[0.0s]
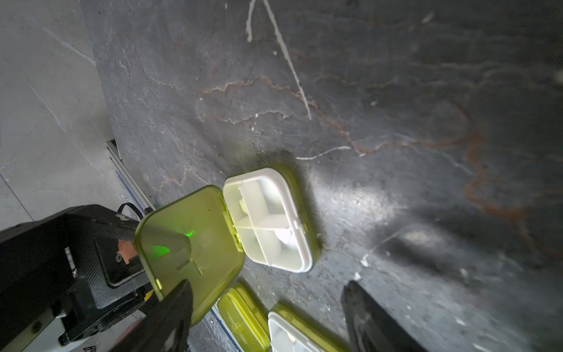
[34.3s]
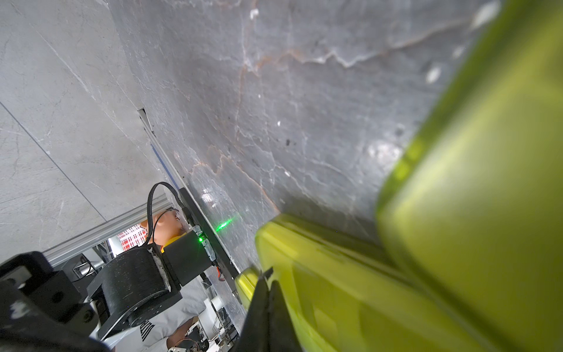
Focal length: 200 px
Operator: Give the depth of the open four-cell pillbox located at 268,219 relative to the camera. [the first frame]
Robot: 0.132m
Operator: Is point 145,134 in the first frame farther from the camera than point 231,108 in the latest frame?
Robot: Yes
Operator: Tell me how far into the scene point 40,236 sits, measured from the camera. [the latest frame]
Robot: 0.450m
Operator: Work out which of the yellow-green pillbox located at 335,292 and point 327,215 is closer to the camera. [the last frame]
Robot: The yellow-green pillbox located at 335,292
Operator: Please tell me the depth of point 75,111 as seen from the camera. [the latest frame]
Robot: 0.367m
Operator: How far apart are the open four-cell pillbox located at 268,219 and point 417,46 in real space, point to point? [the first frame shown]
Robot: 0.108m
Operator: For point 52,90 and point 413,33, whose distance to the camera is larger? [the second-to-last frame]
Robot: Point 52,90
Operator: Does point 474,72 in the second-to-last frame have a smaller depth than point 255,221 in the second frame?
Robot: Yes
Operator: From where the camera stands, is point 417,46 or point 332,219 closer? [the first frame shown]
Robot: Point 417,46
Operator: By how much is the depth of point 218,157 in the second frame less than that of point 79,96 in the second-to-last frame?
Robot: 0.243m
